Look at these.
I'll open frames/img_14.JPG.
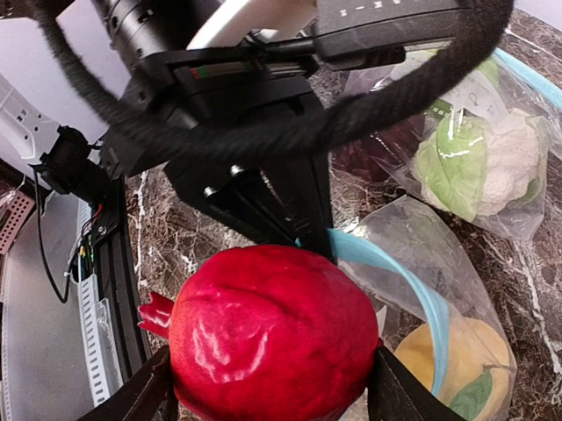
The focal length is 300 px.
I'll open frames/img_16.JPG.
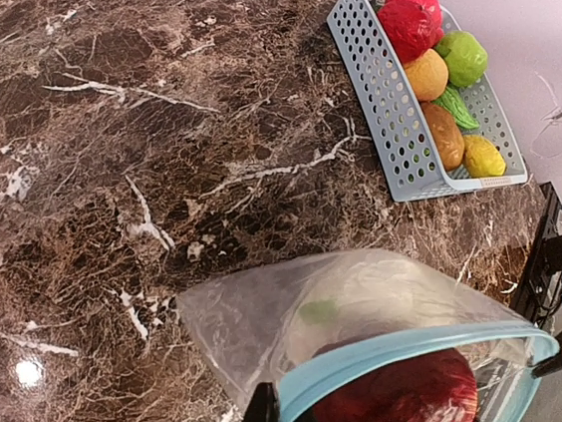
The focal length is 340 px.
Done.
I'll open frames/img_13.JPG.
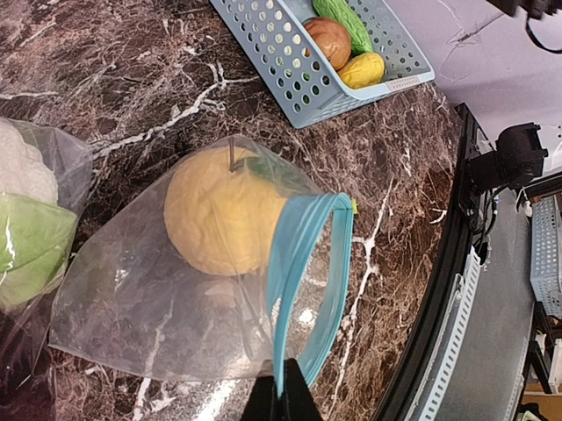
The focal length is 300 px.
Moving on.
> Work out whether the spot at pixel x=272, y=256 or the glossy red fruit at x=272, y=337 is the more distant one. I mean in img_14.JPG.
The spot at pixel x=272, y=256 is further away.
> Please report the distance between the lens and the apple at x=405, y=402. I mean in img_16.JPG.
The camera is 4.6 inches from the apple at x=405, y=402.
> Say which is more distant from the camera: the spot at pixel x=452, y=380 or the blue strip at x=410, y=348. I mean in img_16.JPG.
It would be the spot at pixel x=452, y=380.
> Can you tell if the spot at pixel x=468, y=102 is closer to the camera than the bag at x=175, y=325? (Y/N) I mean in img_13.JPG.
N
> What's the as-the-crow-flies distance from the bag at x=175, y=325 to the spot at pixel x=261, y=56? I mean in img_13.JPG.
It comes to 9.7 inches.
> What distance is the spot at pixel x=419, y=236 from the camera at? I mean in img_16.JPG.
Close to 14.5 inches.
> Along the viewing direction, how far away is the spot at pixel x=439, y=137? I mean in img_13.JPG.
17.4 inches from the camera.
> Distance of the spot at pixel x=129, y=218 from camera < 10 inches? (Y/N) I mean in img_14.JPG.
N
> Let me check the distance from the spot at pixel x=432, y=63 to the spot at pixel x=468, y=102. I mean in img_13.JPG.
I'd say 4.9 inches.
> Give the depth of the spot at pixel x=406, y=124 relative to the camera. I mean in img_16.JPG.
It's about 12.7 inches away.
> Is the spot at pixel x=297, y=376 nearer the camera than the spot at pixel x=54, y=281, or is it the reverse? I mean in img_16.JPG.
The spot at pixel x=297, y=376 is closer to the camera.
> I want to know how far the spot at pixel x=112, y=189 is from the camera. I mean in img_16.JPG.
Maybe 9.8 inches.
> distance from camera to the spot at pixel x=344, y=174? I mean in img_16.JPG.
Maybe 13.7 inches.
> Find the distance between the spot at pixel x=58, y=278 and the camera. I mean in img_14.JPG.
The spot at pixel x=58, y=278 sits about 16.9 inches away.
